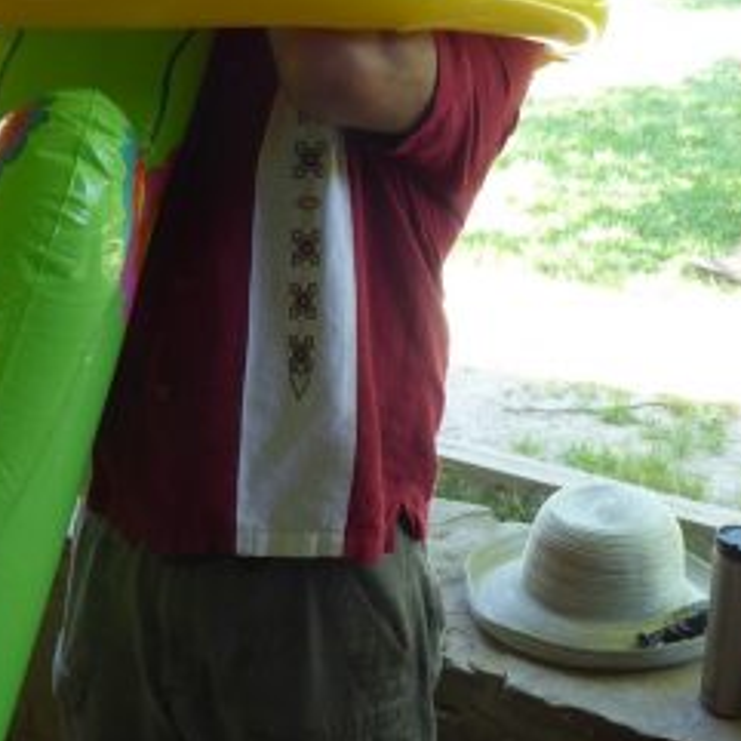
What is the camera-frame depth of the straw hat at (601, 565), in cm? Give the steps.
Opposite edges: (463, 581), (709, 581)
Physical span across the view ≈ 28.4 cm
Span in pixels = 709 - 463 = 246 px
Focal length ≈ 1340 px
Depth = focal length × physical span / span in pixels = 1340 × 28.4 / 246 = 154.7 cm
